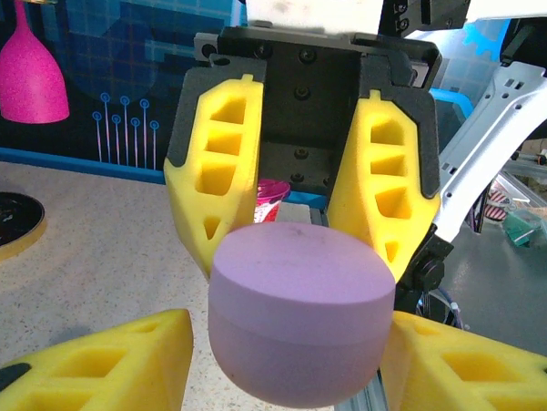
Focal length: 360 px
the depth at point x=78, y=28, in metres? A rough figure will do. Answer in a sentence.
Point x=78, y=28 is at a depth of 0.60 m.
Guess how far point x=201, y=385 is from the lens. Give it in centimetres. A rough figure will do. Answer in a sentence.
The depth of point x=201, y=385 is 36 cm.
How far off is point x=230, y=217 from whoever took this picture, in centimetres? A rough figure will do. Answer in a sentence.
The range from the camera to point x=230, y=217 is 10 cm.
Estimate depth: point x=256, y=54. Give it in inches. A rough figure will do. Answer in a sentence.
Measured from the camera, point x=256, y=54 is 5 in away.
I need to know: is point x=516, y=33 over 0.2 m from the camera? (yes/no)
Yes
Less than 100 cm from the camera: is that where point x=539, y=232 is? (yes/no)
Yes
